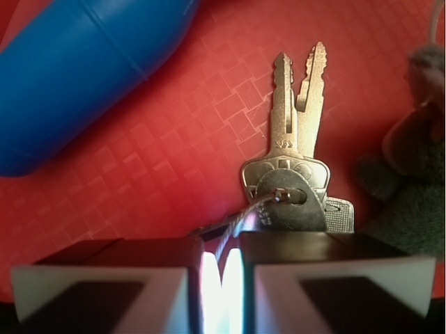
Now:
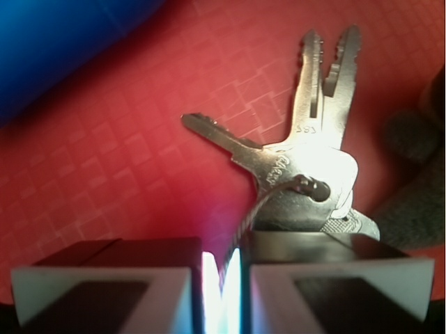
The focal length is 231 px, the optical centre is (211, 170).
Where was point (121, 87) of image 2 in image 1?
[145, 120]
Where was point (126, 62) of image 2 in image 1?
[147, 98]
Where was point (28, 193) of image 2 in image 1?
[71, 217]
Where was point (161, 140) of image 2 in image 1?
[184, 164]
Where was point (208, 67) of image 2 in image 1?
[220, 97]
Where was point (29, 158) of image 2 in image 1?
[68, 187]
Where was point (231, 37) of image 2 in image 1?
[237, 69]
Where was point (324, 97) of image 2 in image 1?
moved
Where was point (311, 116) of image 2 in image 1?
moved
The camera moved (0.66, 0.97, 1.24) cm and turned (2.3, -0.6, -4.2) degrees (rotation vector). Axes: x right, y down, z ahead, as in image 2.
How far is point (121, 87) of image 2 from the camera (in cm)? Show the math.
Same point in image 1: (145, 120)
Lens distortion: small
Corrected for the turn = (145, 120) rotated by (-2.3, 0.6, 4.2) degrees = (152, 125)
Disparity in y = 125 - 87 = 38 px
Pixels from centre = 125 - 170 = -45 px
Depth = (focal length * move down - pixels from centre * move ahead) / disparity = (231 * 0.97 - (-45) * 1.24) / 38 = (224.07 - (-55.8)) / 38 = 279.87 / 38 = 7.4 cm
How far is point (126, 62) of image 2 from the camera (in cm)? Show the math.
Same point in image 1: (147, 98)
Lens distortion: small
Corrected for the turn = (147, 98) rotated by (-2.3, 0.6, 4.2) degrees = (155, 104)
Disparity in y = 104 - 62 = 42 px
Pixels from centre = 104 - 170 = -66 px
Depth = (focal length * move down - pixels from centre * move ahead) / disparity = (231 * 0.97 - (-66) * 1.24) / 42 = (224.07 - (-81.84)) / 42 = 305.91 / 42 = 7.3 cm
